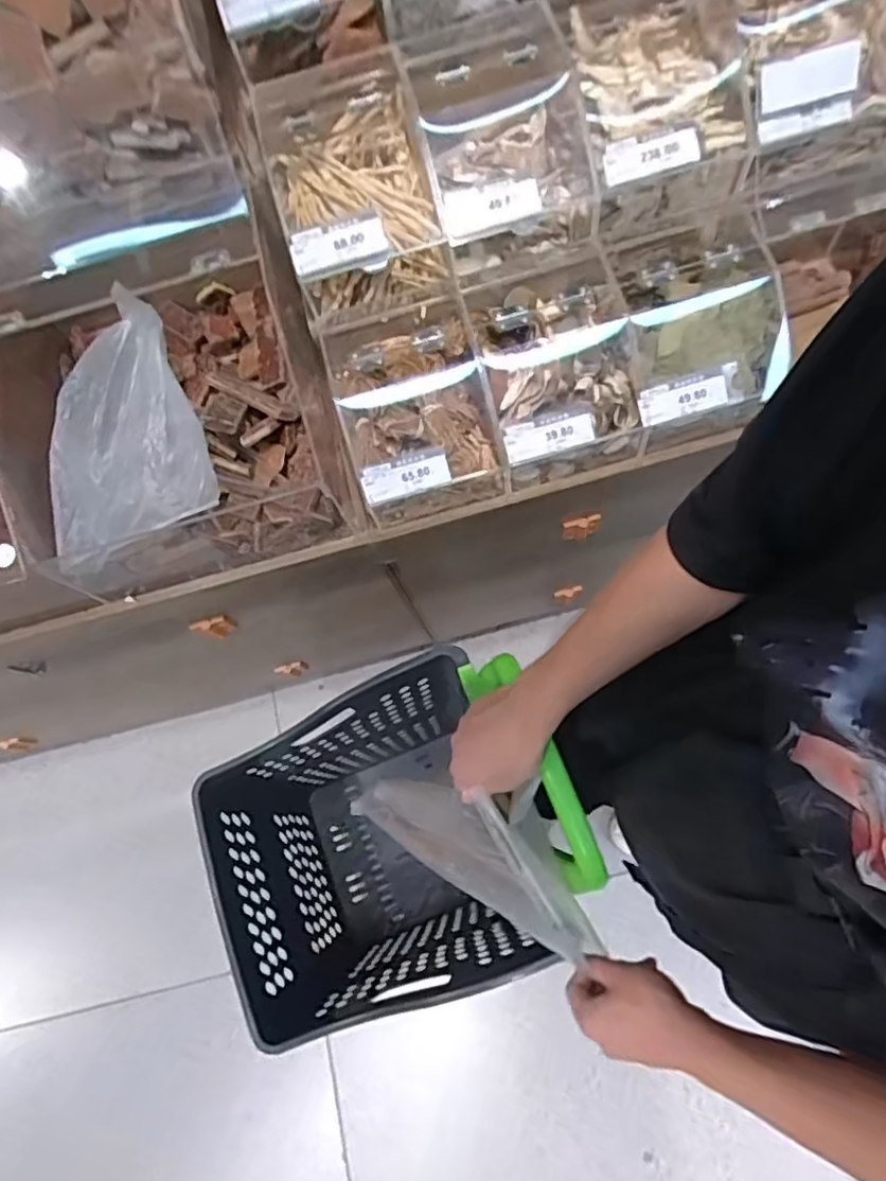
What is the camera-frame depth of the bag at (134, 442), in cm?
71.1
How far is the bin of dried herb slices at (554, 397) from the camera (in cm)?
74.5
